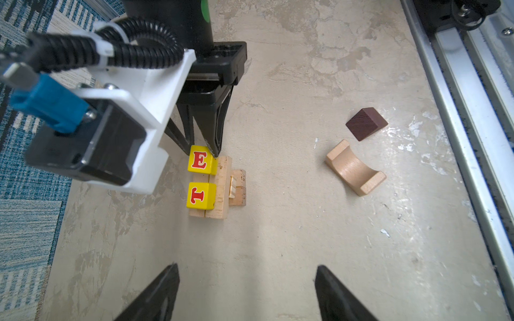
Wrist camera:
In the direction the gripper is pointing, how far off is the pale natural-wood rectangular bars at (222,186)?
Around 0.128 metres
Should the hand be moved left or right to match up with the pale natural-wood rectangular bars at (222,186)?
Left
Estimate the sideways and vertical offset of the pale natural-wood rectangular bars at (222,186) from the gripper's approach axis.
Left 0.029 metres; down 0.049 metres
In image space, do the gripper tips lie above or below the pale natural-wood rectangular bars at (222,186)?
Below
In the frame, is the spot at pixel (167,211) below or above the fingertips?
Above
